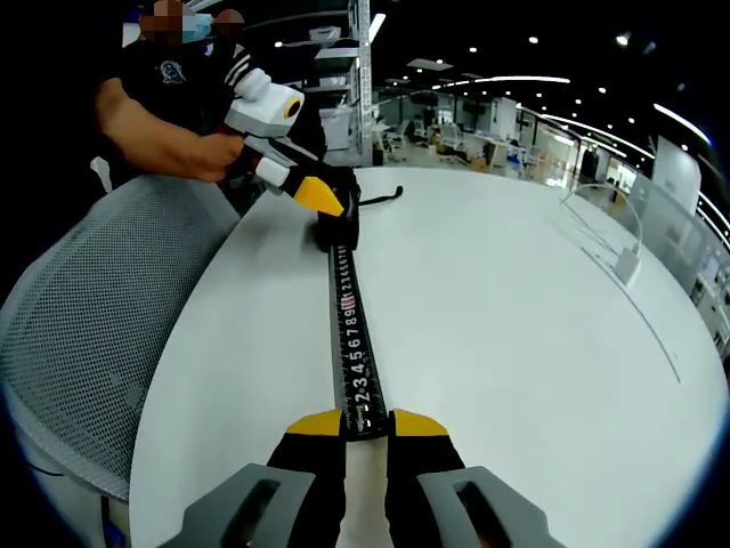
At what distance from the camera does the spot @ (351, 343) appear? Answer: 6.2 inches
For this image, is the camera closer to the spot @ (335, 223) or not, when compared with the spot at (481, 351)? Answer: no
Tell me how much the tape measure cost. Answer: The photo can't show what the tape measure cost.
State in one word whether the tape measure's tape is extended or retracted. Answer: Extended
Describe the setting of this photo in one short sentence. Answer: It is a large indoor office or workshop space with a white table in the foreground and ceiling lights overhead.
